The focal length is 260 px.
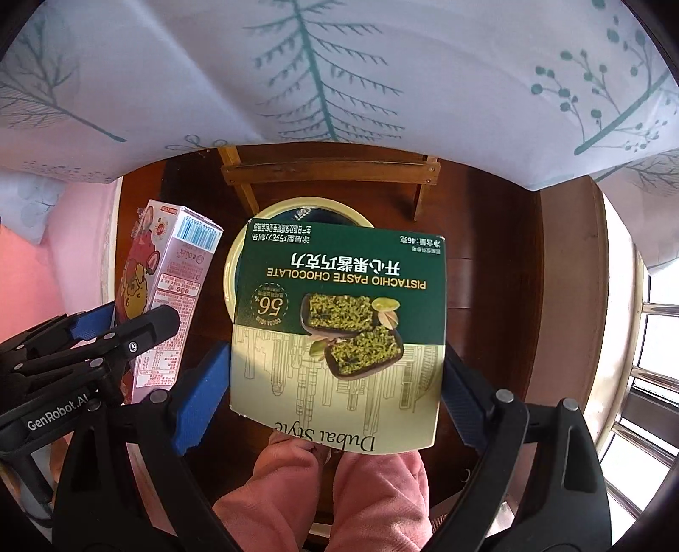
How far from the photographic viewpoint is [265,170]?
18.85 inches

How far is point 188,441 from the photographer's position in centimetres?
6.2

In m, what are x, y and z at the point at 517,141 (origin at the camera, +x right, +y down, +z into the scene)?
(0.083, -0.056, 0.085)

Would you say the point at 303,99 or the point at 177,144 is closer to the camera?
the point at 303,99

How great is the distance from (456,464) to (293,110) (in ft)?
2.98

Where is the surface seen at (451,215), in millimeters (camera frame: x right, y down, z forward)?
(303, -130, 605)

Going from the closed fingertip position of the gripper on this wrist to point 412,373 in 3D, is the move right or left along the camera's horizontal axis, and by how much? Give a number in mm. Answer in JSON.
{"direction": "right", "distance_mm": 31}

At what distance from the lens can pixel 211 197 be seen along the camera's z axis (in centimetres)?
65.6

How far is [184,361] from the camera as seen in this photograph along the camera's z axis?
0.66 metres

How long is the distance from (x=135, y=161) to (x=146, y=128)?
5.1 cm

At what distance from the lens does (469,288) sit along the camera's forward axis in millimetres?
597

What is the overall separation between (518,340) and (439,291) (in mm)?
663

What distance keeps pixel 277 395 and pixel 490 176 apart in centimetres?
74.1

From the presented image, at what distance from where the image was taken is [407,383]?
3.68 inches

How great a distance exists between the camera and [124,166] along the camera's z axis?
0.408 ft

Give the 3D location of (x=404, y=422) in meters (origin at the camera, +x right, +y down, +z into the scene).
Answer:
(0.029, 0.063, 0.090)

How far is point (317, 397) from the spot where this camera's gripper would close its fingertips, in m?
0.04

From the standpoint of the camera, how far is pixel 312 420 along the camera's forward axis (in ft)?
0.30

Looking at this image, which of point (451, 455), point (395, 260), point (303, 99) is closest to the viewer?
point (303, 99)

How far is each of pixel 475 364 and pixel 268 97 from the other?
729mm

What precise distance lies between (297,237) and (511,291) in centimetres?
68.9

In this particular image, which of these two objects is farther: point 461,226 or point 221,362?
point 461,226

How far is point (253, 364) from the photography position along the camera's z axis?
0.10 metres

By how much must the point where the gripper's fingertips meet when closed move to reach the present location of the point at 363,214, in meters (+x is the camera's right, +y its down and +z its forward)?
(0.075, -0.163, 0.490)

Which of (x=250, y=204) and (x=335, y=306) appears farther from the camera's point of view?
(x=250, y=204)

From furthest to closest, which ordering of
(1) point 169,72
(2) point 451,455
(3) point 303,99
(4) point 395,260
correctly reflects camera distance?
(2) point 451,455 → (4) point 395,260 → (3) point 303,99 → (1) point 169,72

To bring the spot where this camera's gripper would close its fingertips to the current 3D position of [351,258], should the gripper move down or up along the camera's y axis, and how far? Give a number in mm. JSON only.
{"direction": "up", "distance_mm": 40}
